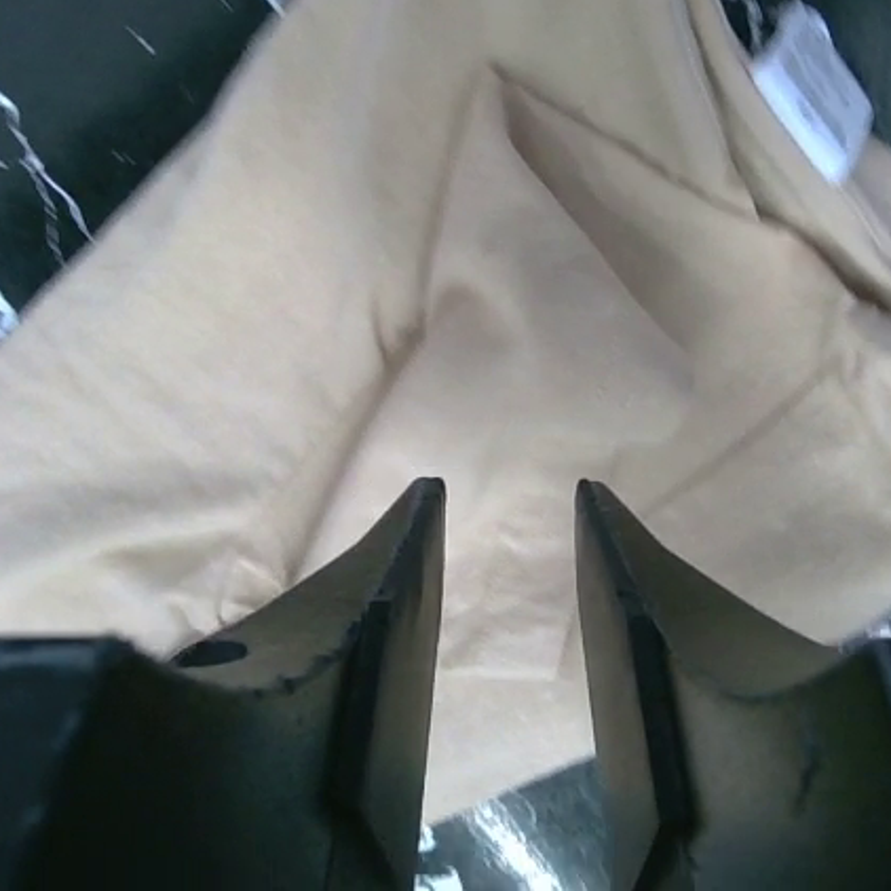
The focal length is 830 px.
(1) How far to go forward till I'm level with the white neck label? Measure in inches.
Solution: 3.5
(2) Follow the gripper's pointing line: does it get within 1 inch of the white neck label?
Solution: Nope
